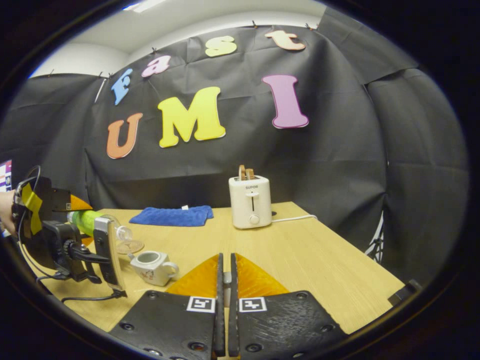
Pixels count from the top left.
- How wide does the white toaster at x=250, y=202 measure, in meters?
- About 0.120 meters.
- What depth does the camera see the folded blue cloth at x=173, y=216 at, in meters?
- Roughly 0.651 meters from the viewpoint.
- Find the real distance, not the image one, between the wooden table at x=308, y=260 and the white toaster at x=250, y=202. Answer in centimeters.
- Around 25.4 centimeters, point to point.
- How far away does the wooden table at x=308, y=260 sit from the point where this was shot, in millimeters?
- Roughly 278 millimeters.
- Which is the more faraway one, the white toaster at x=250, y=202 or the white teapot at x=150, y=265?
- That would be the white toaster.
